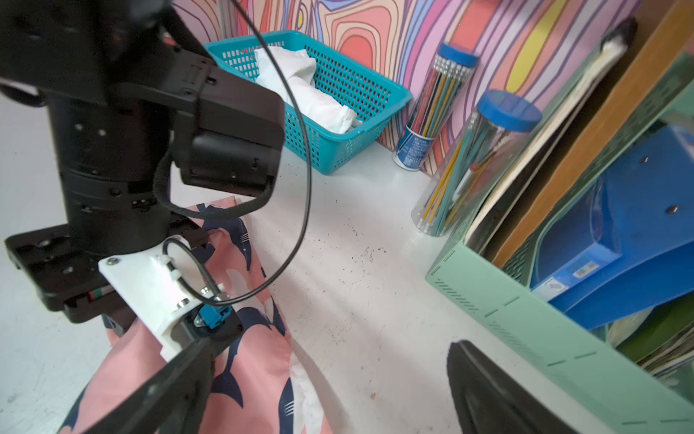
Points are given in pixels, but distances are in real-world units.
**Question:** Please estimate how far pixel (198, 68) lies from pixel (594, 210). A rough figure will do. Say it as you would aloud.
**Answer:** thirty-seven centimetres

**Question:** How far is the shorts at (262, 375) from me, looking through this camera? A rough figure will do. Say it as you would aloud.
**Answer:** twenty-four centimetres

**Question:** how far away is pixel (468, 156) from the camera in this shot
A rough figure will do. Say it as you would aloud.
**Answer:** thirty-two centimetres

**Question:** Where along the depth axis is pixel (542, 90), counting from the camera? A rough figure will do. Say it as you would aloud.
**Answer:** thirty-seven centimetres

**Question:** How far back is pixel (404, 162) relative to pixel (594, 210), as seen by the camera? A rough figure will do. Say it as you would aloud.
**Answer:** twenty-six centimetres

